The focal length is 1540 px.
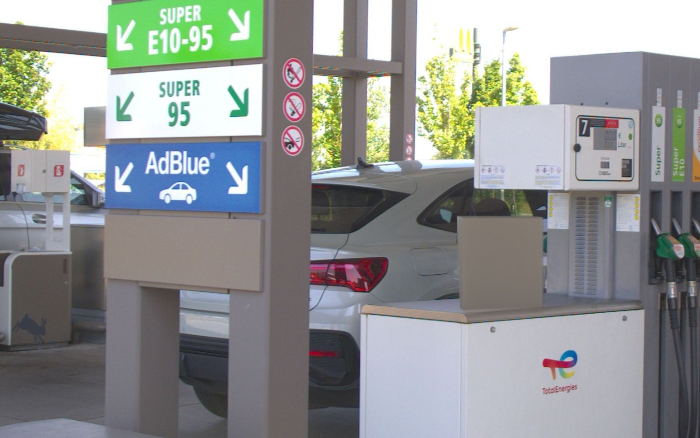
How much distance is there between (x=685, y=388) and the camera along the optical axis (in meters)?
6.85

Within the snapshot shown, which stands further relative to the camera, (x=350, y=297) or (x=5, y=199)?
(x=5, y=199)

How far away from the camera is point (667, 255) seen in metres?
6.86

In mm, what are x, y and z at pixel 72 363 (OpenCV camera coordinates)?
(-2145, 1109, 11894)

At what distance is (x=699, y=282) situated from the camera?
6.94m

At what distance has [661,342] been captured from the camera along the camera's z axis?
6.83 metres

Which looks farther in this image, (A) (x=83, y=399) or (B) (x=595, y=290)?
(A) (x=83, y=399)

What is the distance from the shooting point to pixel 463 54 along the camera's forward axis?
40437mm

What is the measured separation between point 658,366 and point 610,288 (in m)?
0.41

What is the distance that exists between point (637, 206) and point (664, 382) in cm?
78

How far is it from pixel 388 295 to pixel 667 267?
1519mm

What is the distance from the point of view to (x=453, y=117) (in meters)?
40.1

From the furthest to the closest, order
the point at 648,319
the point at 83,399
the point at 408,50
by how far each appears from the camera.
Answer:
the point at 408,50, the point at 83,399, the point at 648,319

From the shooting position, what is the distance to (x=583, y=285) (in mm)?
6989

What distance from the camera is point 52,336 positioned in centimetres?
1291

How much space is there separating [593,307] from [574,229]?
16.3 inches

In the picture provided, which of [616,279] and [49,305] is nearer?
[616,279]

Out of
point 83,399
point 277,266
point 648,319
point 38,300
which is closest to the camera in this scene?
point 277,266

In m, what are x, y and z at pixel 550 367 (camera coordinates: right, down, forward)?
(0.81, 0.60, 6.23)

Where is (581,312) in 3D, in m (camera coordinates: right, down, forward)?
(1.02, 0.41, 6.75)

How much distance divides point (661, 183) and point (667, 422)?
1.07 meters

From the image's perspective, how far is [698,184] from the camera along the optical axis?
7004 mm

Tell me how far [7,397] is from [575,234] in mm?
4619
